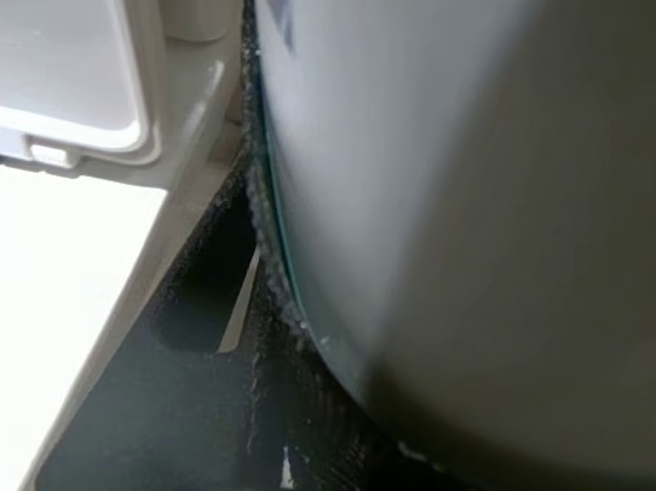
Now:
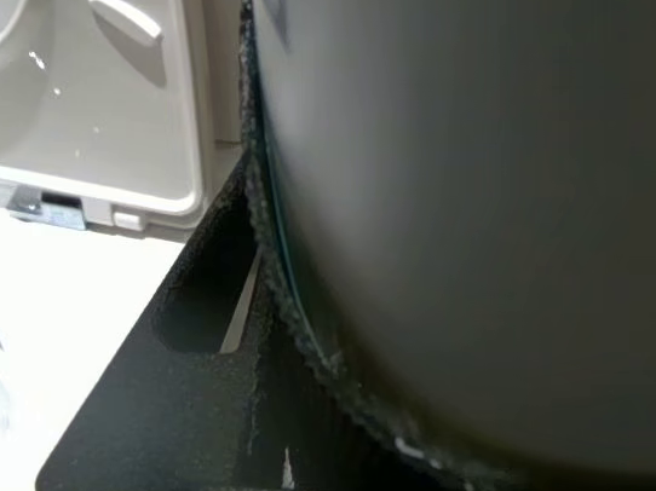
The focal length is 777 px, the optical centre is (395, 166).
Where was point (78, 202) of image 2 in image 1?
out of view
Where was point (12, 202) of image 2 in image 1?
out of view
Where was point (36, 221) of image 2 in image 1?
out of view
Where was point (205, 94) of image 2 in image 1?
out of view
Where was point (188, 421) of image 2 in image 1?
on the gripper
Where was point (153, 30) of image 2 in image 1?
out of view
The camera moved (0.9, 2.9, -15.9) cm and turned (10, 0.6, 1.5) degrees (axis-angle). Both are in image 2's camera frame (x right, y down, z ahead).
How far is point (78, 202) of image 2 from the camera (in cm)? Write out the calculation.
In image 1: out of view, so can't triangulate
Estimated depth ~ 54.9 cm
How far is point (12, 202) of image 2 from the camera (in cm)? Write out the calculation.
In image 1: out of view, so can't triangulate
Estimated depth ~ 55.9 cm
